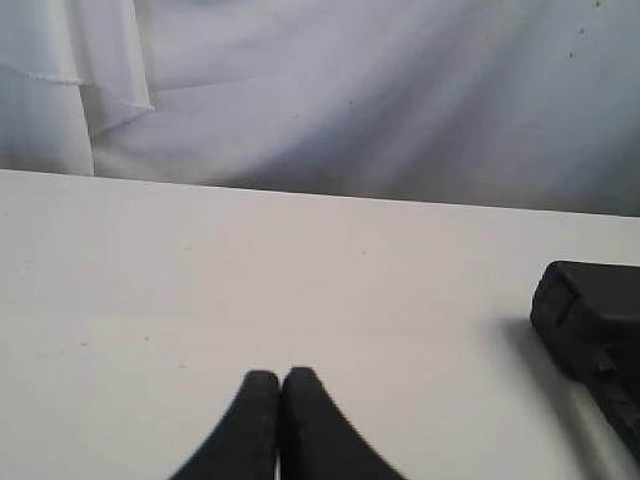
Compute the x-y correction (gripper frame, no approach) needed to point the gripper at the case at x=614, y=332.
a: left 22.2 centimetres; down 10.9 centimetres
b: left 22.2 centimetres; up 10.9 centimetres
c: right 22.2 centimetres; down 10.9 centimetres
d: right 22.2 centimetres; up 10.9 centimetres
c
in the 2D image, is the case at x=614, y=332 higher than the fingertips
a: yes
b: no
a
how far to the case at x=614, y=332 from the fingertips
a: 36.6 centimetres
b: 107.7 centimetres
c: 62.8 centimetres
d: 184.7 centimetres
a
